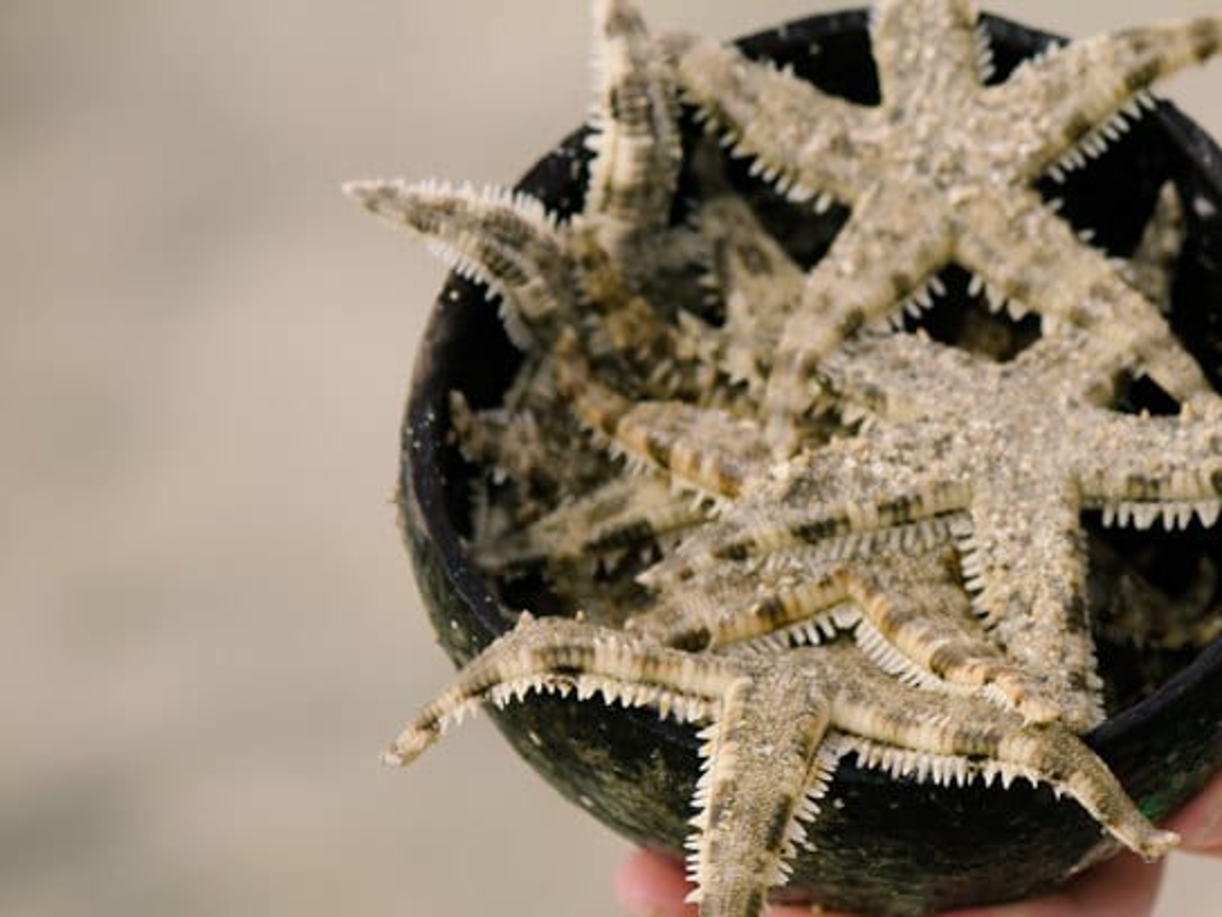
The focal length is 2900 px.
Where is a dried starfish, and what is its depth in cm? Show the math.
Position in the image: (778, 751)
Edge pixels: (427, 711), (1175, 839)
Size in the image = √((1175 - 427)² + (839 - 711)²) = 759 px
Physical size ≈ 9.7 cm
Distance from the camera = focal length × physical size / size in the image = 2900 × 9.7 / 759 = 37.1 cm
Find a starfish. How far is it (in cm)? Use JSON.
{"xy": [1020, 482], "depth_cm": 39.7}
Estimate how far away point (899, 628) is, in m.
0.382
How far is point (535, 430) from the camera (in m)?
0.416
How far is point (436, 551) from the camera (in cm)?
39.4
